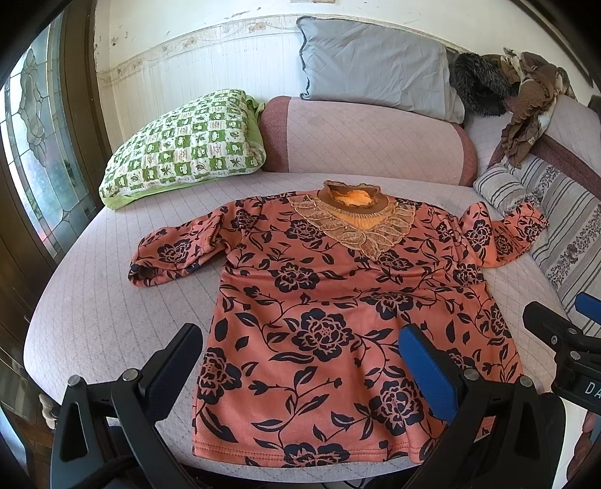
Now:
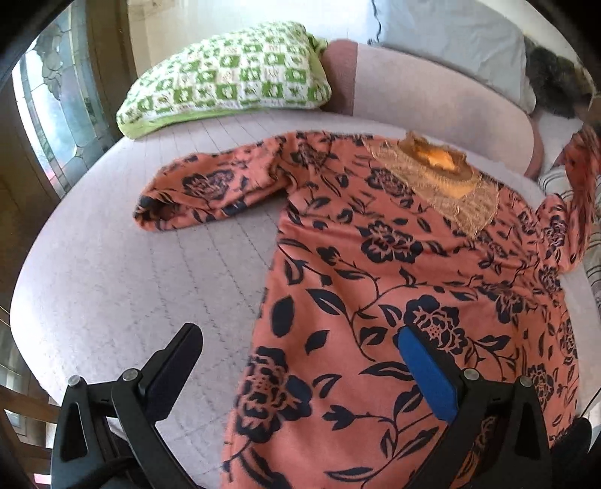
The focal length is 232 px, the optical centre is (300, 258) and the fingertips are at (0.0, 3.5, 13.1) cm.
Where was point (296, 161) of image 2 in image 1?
[234, 227]
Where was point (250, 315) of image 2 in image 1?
[206, 333]
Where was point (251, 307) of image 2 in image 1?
[206, 329]
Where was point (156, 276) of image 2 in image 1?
[148, 316]
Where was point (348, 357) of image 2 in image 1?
[261, 351]
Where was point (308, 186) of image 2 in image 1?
[239, 247]
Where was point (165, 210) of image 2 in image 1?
[148, 272]
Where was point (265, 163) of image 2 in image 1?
[208, 235]
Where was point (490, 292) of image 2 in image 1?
[374, 299]
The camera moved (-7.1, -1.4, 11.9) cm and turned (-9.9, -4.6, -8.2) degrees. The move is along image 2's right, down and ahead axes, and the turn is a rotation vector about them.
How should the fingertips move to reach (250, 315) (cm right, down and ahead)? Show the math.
Match in image 1: (206, 333)
Lens distortion: too large to triangulate
Depth by eye ≈ 18.2 cm
Right of the camera ≈ -4.0 cm
Down from the camera ≈ 4.6 cm
From the fingertips = (right, down, depth) - fingertips = (-4.0, 4.6, 18.2) - (0.0, 3.5, 13.1) = (-4.0, 1.1, 5.1) cm
Would the fingertips close on that exact spot? no
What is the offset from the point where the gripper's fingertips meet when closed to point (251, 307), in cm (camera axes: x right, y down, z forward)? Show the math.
Match in image 1: (206, 329)
Lens distortion: too large to triangulate
Depth by eye ≈ 18.6 cm
Right of the camera ≈ -4.0 cm
Down from the camera ≈ 4.1 cm
From the fingertips = (right, down, depth) - fingertips = (-4.0, 4.1, 18.6) - (0.0, 3.5, 13.1) = (-4.0, 0.6, 5.5) cm
Would the fingertips close on that exact spot? no
